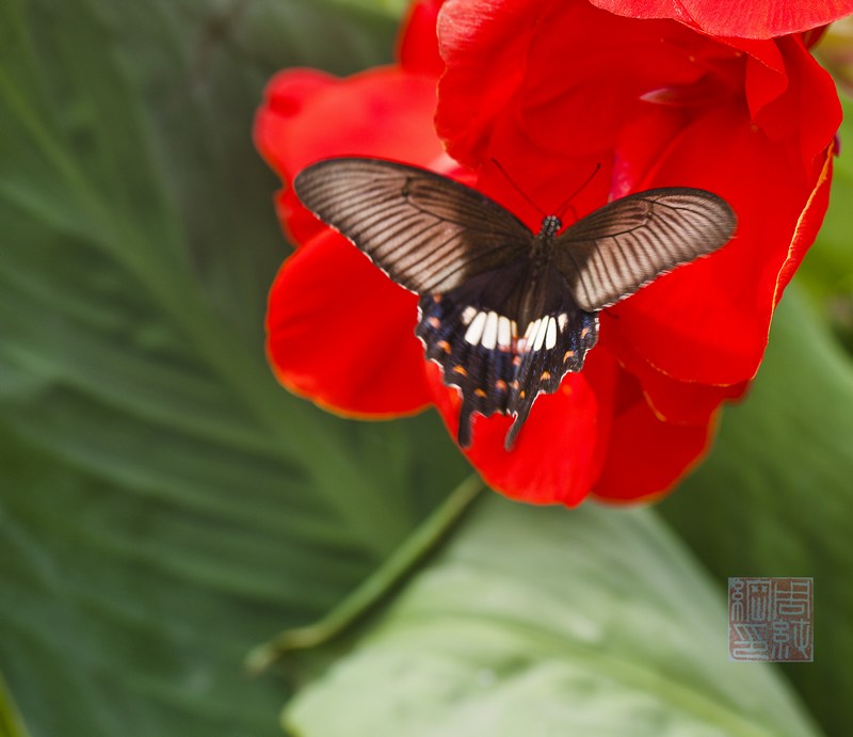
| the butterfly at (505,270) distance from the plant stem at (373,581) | 10.4 cm |
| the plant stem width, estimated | 0.6 cm |
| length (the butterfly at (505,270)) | 7.9 cm |
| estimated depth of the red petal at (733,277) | 27.1 cm |
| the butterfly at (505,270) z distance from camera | 30.6 cm |
